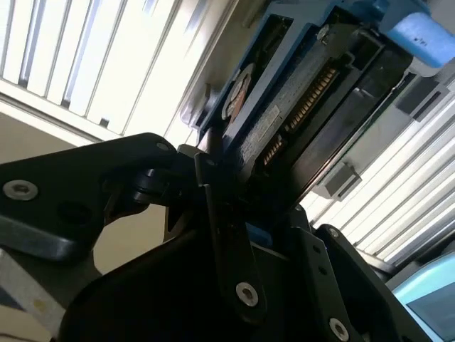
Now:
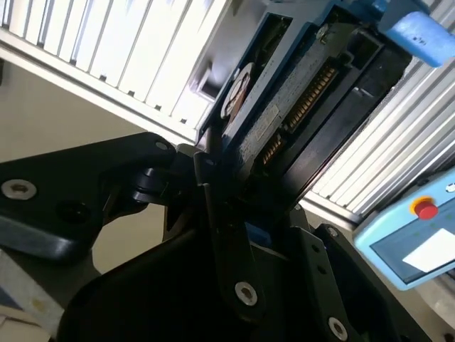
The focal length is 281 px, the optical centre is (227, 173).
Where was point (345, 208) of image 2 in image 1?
[375, 256]
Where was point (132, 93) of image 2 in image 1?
[105, 123]
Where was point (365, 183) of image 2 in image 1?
[401, 229]
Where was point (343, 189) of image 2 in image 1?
[373, 235]
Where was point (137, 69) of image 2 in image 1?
[110, 93]
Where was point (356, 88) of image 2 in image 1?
moved
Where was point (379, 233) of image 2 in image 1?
[418, 291]
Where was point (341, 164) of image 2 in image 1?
[374, 208]
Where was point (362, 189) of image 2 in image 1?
[397, 236]
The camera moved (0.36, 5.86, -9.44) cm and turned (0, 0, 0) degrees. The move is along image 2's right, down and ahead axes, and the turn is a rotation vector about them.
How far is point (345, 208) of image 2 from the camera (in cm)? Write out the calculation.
Match in image 1: (375, 256)
Lens distortion: small
Without the rotation = (375, 256) rotated by (0, 0, 0) degrees = (375, 256)
Shift in y = 256 - 208 = 48 px
Pixels from centre = 256 - 173 = 83 px
Depth = (focal length · move down - pixels from centre · move ahead) / shift = (281 · 5.86 - 83 · (-9.44)) / 48 = (1646.66 - (-783.52)) / 48 = 2430.18 / 48 = 50.6 cm
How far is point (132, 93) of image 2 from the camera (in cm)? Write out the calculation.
Match in image 1: (105, 123)
Lens distortion: small
Without the rotation = (105, 123) rotated by (0, 0, 0) degrees = (105, 123)
Shift in y = 123 - 93 = 30 px
Pixels from centre = 123 - 173 = -50 px
Depth = (focal length · move down - pixels from centre · move ahead) / shift = (281 · 5.86 - (-50) · (-9.44)) / 30 = (1646.66 - 472) / 30 = 1174.66 / 30 = 39.2 cm
